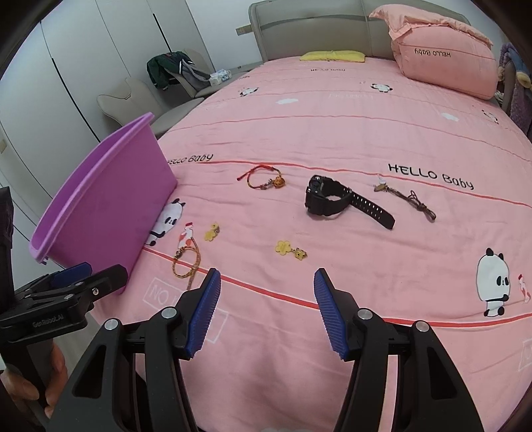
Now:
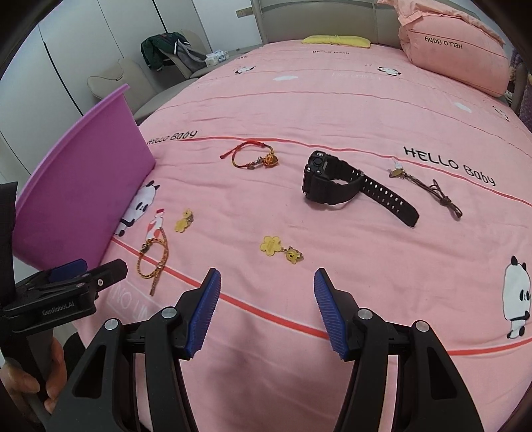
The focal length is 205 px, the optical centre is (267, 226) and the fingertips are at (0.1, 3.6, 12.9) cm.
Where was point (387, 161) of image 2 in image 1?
[373, 178]
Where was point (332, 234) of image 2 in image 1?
[328, 237]
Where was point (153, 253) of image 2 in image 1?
[187, 258]
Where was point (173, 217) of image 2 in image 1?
[202, 229]
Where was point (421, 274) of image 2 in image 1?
[398, 264]
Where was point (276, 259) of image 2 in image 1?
[287, 257]
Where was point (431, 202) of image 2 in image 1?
[409, 209]
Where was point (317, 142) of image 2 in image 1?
[316, 165]
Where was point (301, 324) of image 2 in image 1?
[307, 302]
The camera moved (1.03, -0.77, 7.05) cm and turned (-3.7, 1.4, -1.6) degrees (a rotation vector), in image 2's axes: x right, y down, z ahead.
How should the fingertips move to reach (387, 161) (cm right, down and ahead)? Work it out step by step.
Same point in image 1: (373, 178)
Lens distortion: too large to triangulate
Estimated depth ≈ 23.9 cm
Right of the camera ≈ 16.8 cm
Down from the camera ≈ -9.1 cm
From the fingertips = (right, down, depth) − fingertips = (16.8, -9.1, 23.9) − (0.1, 3.6, 12.9) = (16.7, -12.7, 11.0) cm
Between the fingers? no
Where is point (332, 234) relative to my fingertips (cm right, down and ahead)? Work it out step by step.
Same point in image 1: (328, 237)
Lens distortion: too large to triangulate
Estimated depth ≈ 19.4 cm
Right of the camera ≈ 6.4 cm
Down from the camera ≈ 0.8 cm
From the fingertips = (right, down, depth) − fingertips = (6.4, 0.8, 19.4) − (0.1, 3.6, 12.9) = (6.3, -2.8, 6.5) cm
Between the fingers? no
